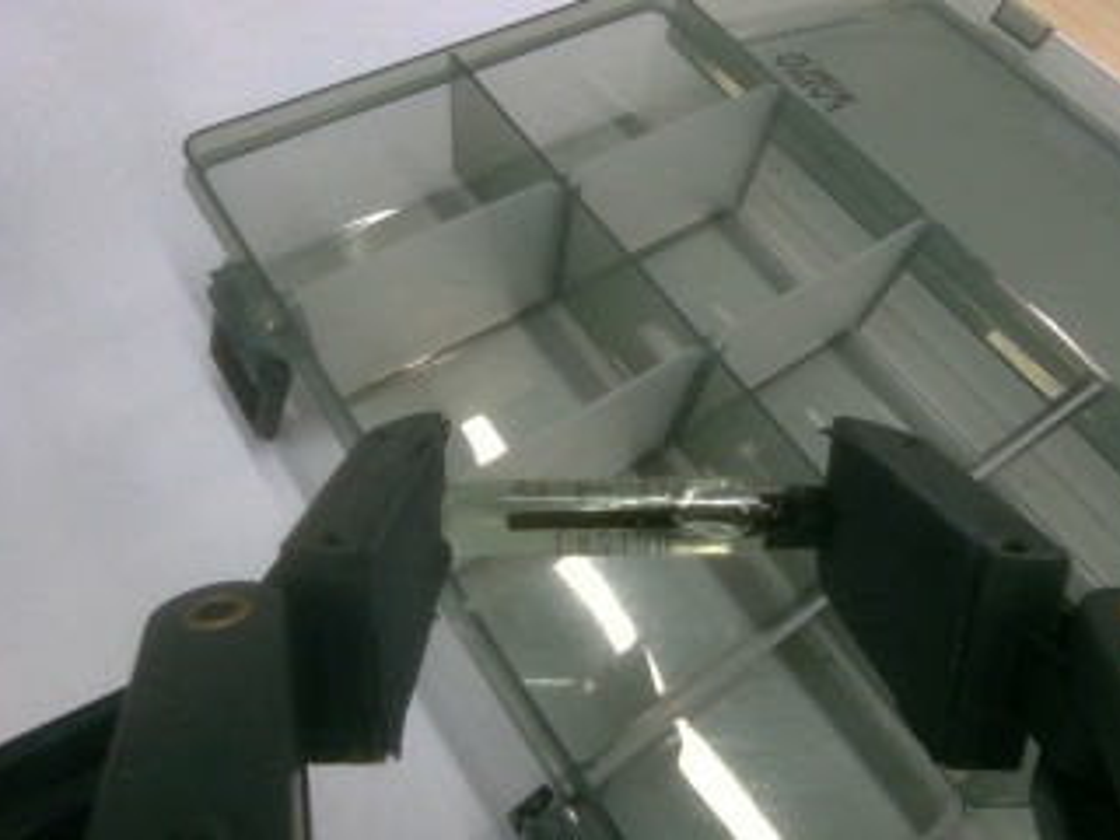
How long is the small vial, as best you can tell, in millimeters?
close to 42 mm

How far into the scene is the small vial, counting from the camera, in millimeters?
Depth: 87 mm.

